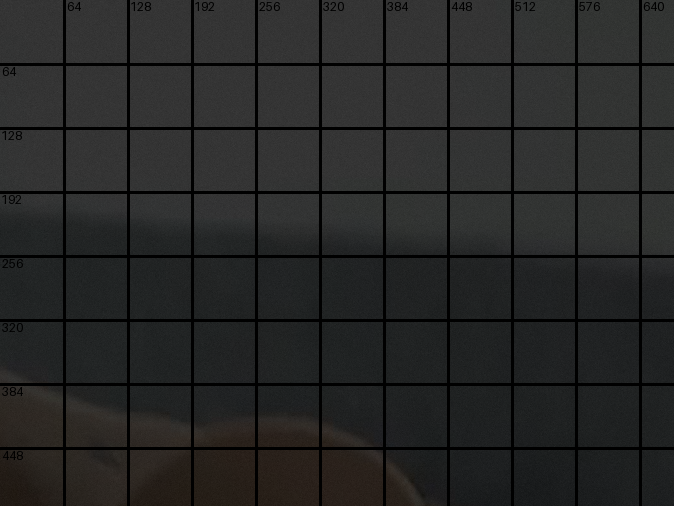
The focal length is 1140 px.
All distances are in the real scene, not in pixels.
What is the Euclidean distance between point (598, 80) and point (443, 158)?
Best guess: 7.8 centimeters.
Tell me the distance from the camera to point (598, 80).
About 46.0 centimeters from the camera.
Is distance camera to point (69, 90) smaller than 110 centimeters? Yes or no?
yes
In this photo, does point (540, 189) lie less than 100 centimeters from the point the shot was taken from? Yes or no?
yes
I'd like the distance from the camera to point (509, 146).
Maybe 49.4 centimeters.
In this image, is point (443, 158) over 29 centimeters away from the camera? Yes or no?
yes
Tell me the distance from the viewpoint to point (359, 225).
54.6 centimeters or so.
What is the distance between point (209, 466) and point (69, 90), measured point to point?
About 29.1 centimeters apart.
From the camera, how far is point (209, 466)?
Somewhere near 26.8 centimeters.
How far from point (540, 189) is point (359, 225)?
roughly 8.9 centimeters
